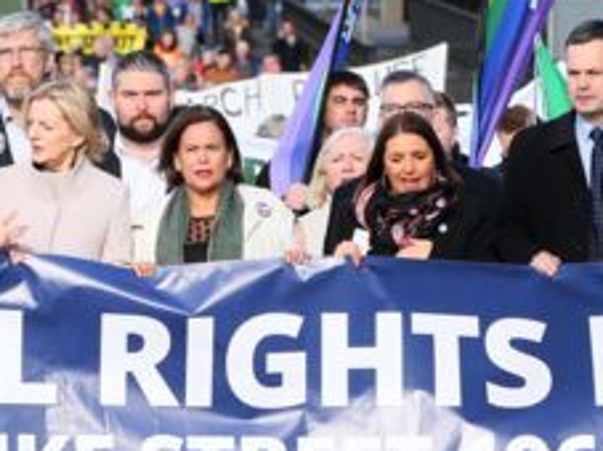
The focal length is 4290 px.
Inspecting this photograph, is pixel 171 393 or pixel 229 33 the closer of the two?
pixel 171 393

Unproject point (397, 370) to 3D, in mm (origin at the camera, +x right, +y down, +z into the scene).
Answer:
(294, 445, 13182)

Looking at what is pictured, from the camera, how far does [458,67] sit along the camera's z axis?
67688mm

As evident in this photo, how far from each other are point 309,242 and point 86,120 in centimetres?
134

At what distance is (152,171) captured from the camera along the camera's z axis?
15.2 m

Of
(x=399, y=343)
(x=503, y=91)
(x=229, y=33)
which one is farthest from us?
(x=229, y=33)

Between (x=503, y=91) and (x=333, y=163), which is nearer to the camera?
(x=333, y=163)

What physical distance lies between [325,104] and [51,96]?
4.34 metres

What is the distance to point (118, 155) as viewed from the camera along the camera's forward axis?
50.6 feet

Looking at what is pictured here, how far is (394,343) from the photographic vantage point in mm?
13181

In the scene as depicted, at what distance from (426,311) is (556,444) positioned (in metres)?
0.57

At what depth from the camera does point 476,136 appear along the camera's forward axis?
18937 millimetres

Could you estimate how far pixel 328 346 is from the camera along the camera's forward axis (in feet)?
43.3

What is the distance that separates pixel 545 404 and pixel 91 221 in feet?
5.02

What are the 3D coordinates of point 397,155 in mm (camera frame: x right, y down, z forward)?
(298, -220, 13370)

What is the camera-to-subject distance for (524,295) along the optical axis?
13.2 metres

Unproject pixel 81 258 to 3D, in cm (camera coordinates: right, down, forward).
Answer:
(-68, 10, 1327)

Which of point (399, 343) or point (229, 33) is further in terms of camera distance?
point (229, 33)

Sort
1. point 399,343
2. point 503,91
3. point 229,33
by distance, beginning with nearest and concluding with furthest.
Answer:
point 399,343 → point 503,91 → point 229,33

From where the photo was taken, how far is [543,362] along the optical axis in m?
13.2

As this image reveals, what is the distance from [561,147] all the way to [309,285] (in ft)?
2.97

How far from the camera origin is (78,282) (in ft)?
43.4

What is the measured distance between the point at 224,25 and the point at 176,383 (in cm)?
6264
